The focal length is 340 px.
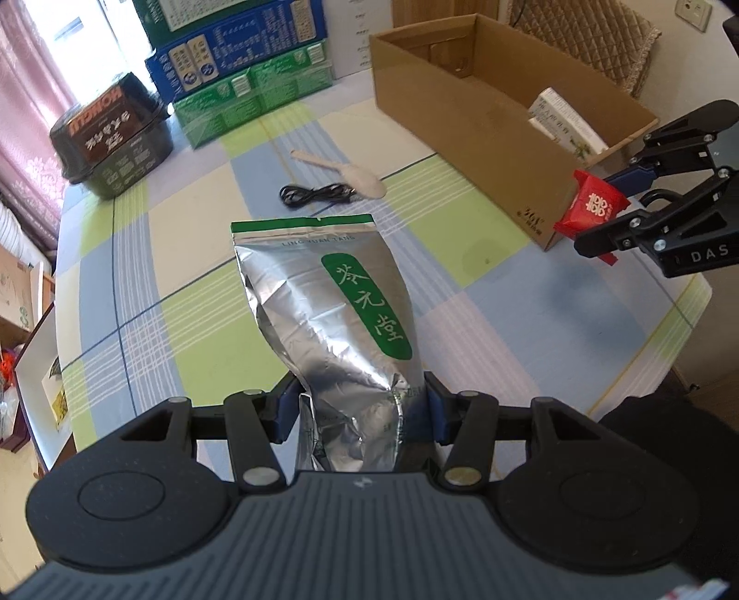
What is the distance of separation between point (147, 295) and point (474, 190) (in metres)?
0.412

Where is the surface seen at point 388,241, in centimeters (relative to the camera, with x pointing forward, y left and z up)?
(36.2, -2.2, 6.2)

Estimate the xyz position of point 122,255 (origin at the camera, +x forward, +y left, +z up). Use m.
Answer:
(0.391, 0.339, 0.063)

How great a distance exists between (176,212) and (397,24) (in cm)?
66.7

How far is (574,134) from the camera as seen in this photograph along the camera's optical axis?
0.310 m

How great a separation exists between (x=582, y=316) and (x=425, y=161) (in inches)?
10.39

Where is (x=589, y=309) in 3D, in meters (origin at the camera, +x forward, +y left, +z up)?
(0.304, -0.227, -0.009)

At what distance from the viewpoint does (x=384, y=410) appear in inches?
4.62

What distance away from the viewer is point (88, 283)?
37.6 cm

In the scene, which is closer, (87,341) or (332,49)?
(87,341)

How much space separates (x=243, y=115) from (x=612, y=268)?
0.558 meters

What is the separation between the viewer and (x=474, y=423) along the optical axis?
3.29 inches

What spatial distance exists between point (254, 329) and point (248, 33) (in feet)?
1.348

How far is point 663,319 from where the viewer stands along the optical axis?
0.935ft

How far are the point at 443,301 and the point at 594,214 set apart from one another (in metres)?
0.164

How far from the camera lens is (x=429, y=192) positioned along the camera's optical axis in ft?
1.275

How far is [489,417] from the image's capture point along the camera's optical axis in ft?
0.284

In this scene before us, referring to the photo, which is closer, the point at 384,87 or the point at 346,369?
the point at 346,369

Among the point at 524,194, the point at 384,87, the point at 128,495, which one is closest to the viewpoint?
the point at 128,495

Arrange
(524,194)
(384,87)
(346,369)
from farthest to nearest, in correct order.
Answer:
(384,87)
(524,194)
(346,369)

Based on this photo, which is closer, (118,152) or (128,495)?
(128,495)

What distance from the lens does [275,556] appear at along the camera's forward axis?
0.133ft

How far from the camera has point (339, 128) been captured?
45.5cm
